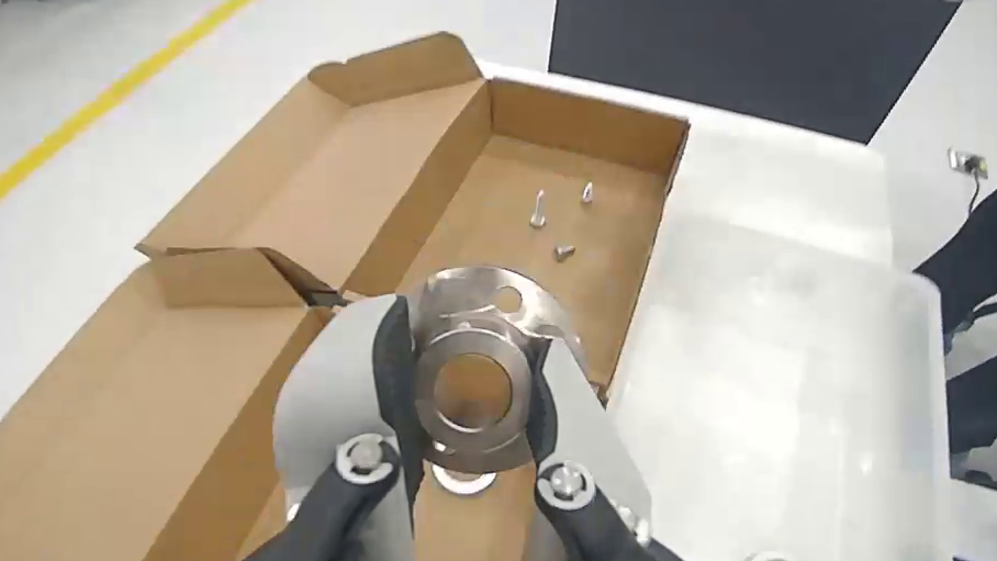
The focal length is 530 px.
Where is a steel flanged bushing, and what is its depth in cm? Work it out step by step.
Location: (480, 324)
Endpoints: (492, 266), (504, 470)
Apparent span = √((504 − 492)² + (470 − 266)²) = 204 px
Actual span ≈ 5.1 cm
Distance = focal length × actual span ÷ apparent span = 530 × 5.1 ÷ 204 = 13.2 cm
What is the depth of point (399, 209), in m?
0.455
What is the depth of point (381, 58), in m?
0.593
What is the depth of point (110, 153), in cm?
165.8
